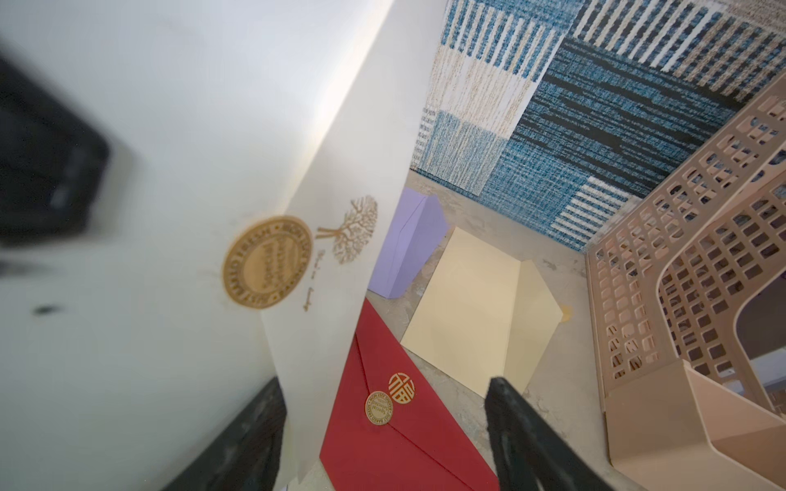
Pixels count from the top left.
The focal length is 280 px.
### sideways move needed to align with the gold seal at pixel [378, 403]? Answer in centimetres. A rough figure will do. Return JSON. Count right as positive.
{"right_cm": -1}

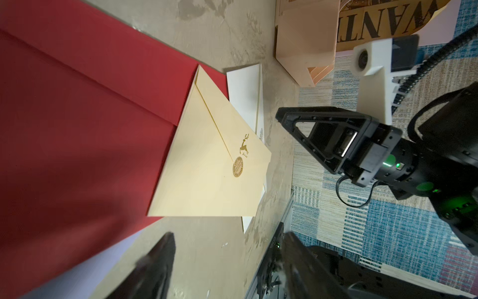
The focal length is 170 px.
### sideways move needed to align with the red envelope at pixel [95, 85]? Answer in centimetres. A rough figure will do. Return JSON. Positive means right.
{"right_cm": -6}

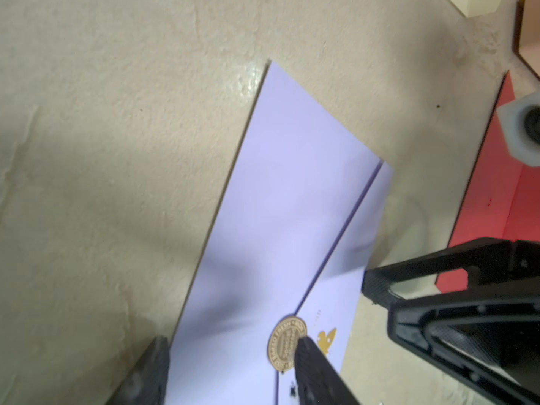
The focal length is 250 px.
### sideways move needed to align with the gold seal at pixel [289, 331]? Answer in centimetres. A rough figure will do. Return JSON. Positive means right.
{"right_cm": 3}

